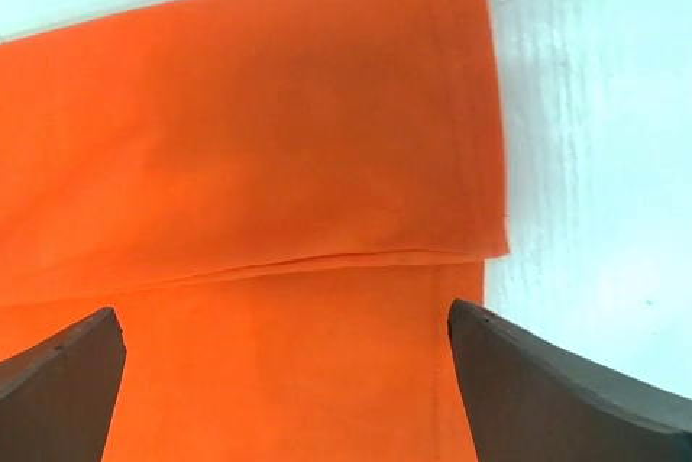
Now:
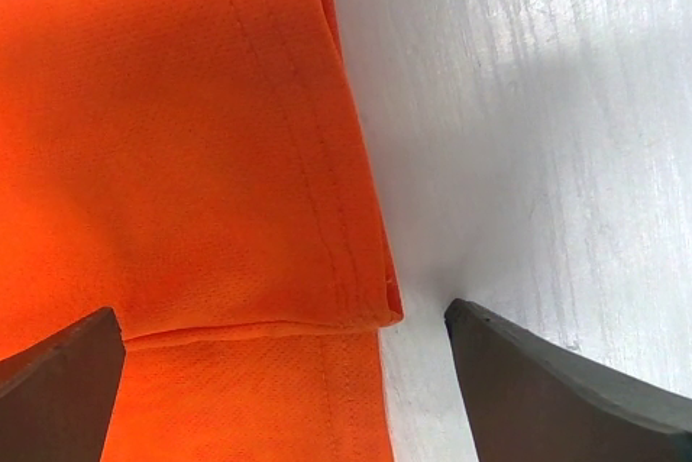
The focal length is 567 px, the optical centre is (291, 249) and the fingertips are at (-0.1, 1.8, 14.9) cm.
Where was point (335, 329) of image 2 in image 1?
[457, 256]
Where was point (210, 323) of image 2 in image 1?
[357, 251]
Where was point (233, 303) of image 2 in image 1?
[378, 236]
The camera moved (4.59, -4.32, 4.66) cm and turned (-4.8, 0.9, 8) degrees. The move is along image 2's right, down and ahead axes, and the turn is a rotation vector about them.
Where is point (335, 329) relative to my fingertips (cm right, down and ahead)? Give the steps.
In image 1: (457, 256)
Lens distortion: small
With the camera's turn undone = (457, 256) rotated by (4.8, -0.9, -8) degrees = (444, 186)
Disparity in y = 186 - 329 = -143 px
Pixels from centre = 186 - 249 = -63 px
Depth = (focal length * move down - pixels from centre * move ahead) / disparity = (567 * (-4.32) - (-63) * 4.66) / (-143) = (-2449.44 - (-293.58)) / (-143) = -2155.86 / (-143) = 15.1 cm
Right of the camera = (x - centre x) * depth / focal length = (335 - 291) * 15.1 / 567 = 1.2 cm
Down from the camera = (y - centre y) * depth / focal length = (329 - 249) * 15.1 / 567 = 2.1 cm
From the fingertips = (right, down, depth) - fingertips = (1.2, 2.1, 15.1) - (-0.1, 1.8, 14.9) = (1.3, 0.3, 0.2) cm
Is that point where the fingertips would close? yes
